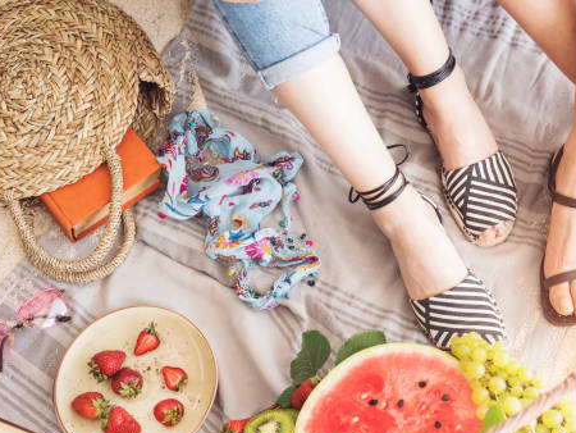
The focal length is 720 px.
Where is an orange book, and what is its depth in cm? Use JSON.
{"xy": [97, 190], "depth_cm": 92.4}
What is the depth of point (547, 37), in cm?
86.5
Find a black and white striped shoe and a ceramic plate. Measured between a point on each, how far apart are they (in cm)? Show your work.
Black and white striped shoe: at (475, 181), depth ~ 90.6 cm
Ceramic plate: at (152, 390), depth ~ 83.8 cm
Gap across the image ~ 46.2 cm
Depth gap = 90.6 - 83.8 = 6.8 cm
Total distance = sqrt(gap across the image**2 + depth gap**2) = sqrt(46.2**2 + 6.8**2) = 46.7 cm
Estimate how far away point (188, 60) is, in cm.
106.7
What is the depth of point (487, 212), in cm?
90.5
